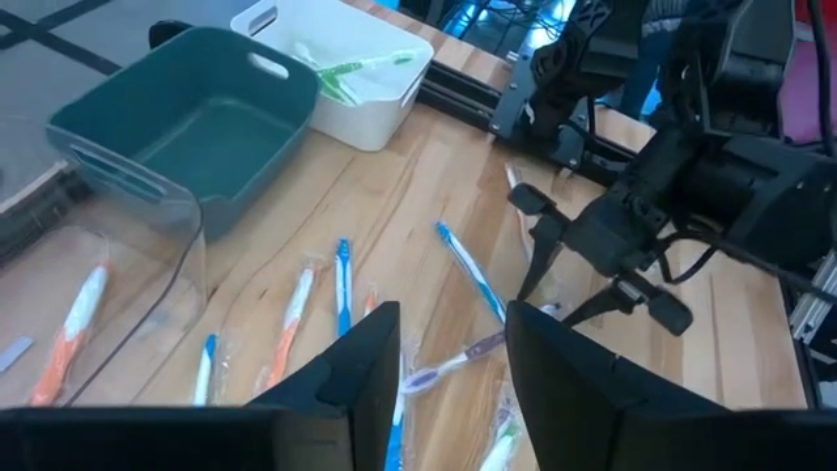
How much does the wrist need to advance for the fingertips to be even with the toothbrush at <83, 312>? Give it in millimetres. Looks like 172 millimetres.
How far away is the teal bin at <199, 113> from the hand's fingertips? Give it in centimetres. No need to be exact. 45 centimetres away.
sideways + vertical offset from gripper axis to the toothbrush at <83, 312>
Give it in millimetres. You'd move 258 millimetres to the left and 99 millimetres down.
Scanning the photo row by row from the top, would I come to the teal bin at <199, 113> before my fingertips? Yes.
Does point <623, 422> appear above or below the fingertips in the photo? In the photo, point <623, 422> is below the fingertips.
